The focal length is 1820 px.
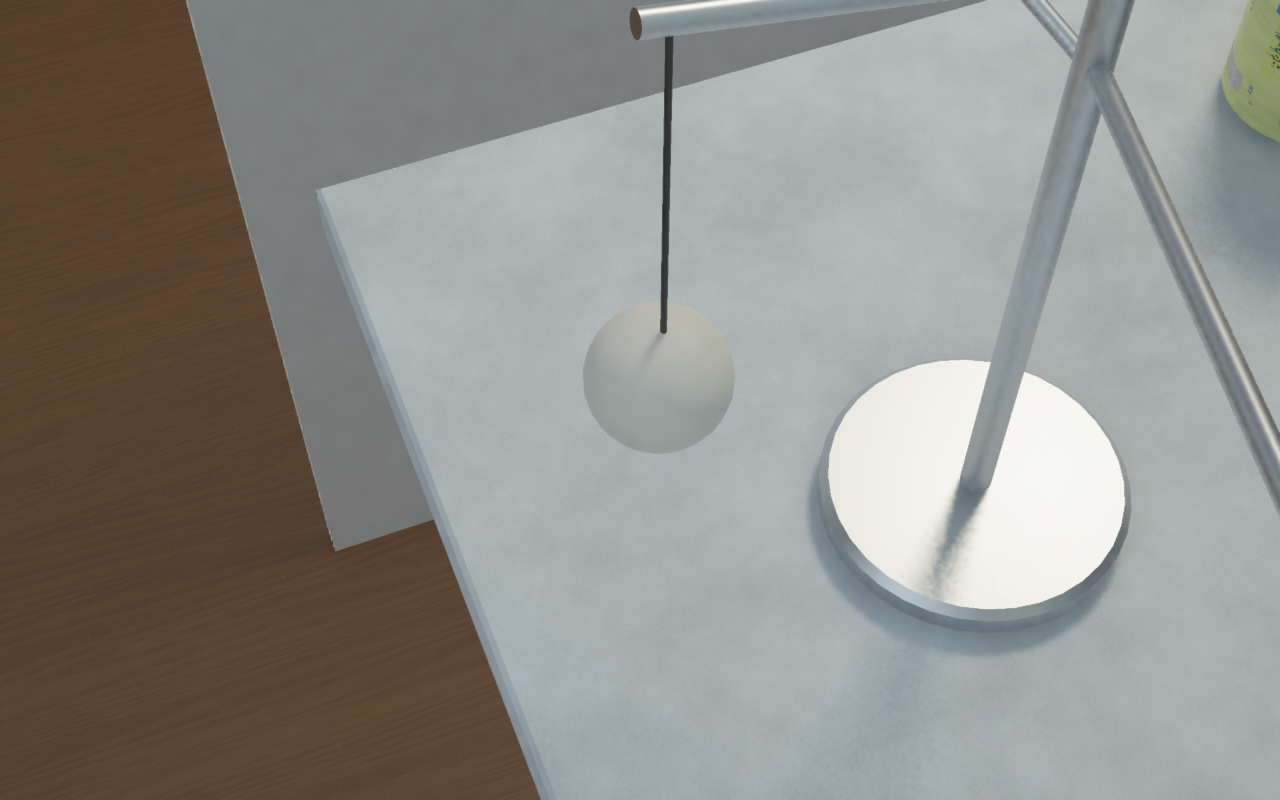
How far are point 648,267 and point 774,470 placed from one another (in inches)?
4.07

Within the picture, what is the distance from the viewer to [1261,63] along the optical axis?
2.351ft

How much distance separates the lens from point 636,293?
2.286 feet

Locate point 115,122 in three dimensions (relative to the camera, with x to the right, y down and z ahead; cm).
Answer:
(-54.1, -28.6, 187.9)

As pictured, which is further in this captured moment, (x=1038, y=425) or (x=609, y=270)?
(x=609, y=270)

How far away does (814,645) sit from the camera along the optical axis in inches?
24.04

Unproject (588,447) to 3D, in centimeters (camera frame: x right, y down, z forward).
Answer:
(-1.9, 1.7, 65.6)

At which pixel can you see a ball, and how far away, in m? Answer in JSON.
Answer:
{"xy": [658, 378], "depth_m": 0.491}

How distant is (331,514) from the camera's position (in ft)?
5.051

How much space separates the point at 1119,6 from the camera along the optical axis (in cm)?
44.6

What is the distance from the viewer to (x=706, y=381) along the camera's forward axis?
496 mm

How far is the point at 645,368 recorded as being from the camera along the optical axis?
0.492 meters

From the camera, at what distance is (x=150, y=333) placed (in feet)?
5.652

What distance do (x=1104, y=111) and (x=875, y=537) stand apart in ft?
0.685

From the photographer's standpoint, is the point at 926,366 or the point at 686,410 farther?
the point at 926,366

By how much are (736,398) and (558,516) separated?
8.2 centimetres

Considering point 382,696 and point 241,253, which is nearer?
point 382,696

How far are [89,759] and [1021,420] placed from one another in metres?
1.051
